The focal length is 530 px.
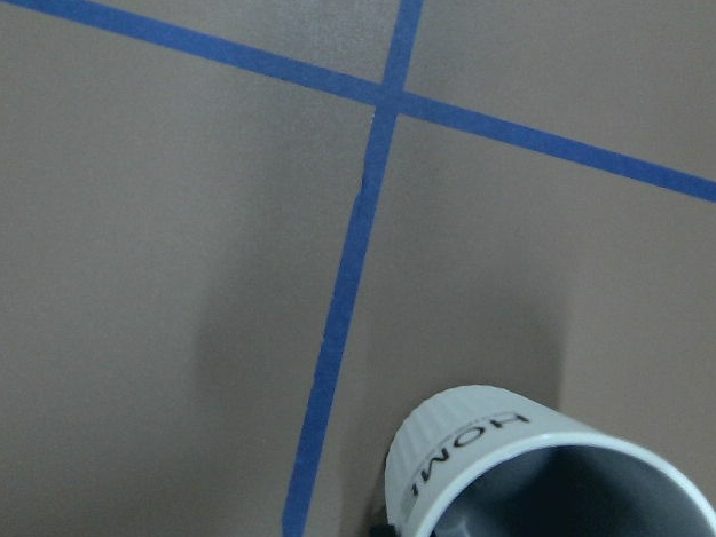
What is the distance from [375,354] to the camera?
222mm

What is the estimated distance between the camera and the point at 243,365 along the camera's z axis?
0.698ft

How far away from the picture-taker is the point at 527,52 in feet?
0.793

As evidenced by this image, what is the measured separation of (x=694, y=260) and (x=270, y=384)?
203 millimetres

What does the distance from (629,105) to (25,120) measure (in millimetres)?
261

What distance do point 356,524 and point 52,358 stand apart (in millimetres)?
136

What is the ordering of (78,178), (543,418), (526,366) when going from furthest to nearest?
1. (526,366)
2. (78,178)
3. (543,418)

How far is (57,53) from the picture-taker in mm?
208

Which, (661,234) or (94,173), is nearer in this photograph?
(94,173)

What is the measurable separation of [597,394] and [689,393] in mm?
47

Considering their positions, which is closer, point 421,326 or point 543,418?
point 543,418

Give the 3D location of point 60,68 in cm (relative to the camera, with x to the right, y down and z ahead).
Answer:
(-11.7, -7.9, 20.8)

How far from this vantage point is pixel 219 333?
0.695 feet

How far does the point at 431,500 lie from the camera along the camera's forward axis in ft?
0.484

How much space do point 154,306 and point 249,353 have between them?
42mm

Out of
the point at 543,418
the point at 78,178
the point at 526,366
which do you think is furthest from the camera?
the point at 526,366

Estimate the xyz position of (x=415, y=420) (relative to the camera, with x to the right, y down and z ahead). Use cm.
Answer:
(2.3, 6.0, 21.0)

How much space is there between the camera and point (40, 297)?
0.202 m

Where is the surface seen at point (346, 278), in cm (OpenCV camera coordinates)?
(-0.5, 0.4, 22.2)

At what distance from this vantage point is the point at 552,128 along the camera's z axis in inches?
9.50

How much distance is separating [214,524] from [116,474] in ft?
0.140

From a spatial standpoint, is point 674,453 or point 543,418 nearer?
point 543,418

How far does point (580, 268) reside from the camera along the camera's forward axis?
23.9cm
